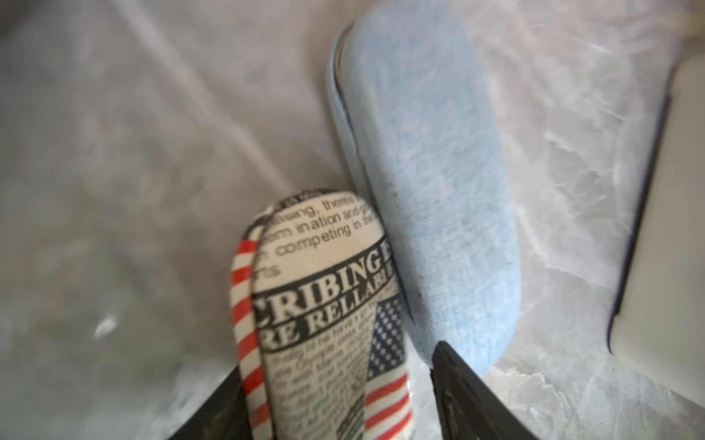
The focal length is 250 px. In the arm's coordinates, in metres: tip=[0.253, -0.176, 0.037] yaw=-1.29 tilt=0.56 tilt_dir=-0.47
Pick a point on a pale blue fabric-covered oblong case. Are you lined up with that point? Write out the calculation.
Pale blue fabric-covered oblong case: at (407, 92)
Where the gripper would land: (329, 325)
Gap right in the image ≈ 0.018 m
Gap up in the image ≈ 0.093 m
Image right, in the arm's axes = (cos(yaw), sin(yaw)) = (cos(-1.29), sin(-1.29)) = (0.277, -0.961)
Image up, in the arm's axes = (-sin(yaw), cos(yaw)) = (0.961, 0.277)
Move = gap right × image right + gap up × image up = 0.018 × (0.277, -0.961) + 0.093 × (0.961, 0.277) = (0.094, 0.008) m
Goal = tip + move = (0.253, -0.176) + (0.094, 0.008) = (0.347, -0.168) m
Distance to move = √(0.094² + 0.008²) = 0.094 m
Lined up (within 0.02 m)? 0.094 ≥ 0.02, so no
